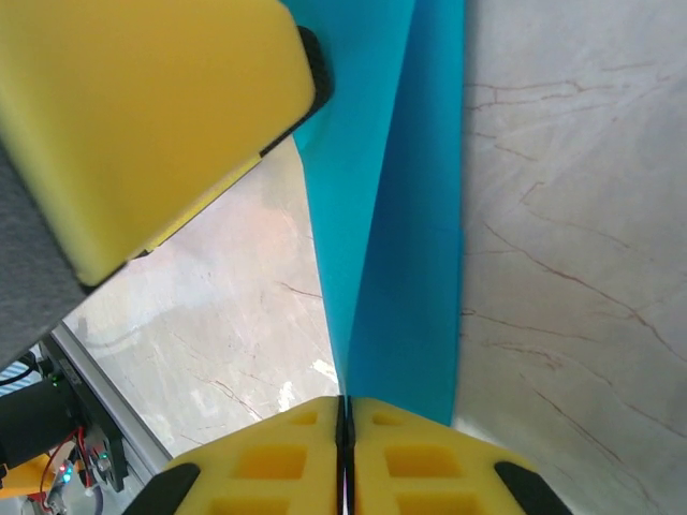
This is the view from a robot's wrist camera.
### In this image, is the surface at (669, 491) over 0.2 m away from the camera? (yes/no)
no

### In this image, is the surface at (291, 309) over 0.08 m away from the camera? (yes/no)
yes

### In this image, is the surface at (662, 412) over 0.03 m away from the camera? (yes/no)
yes

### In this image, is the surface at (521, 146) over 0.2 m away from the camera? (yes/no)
no

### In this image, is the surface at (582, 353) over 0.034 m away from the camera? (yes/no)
yes

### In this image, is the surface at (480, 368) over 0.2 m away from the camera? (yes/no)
no

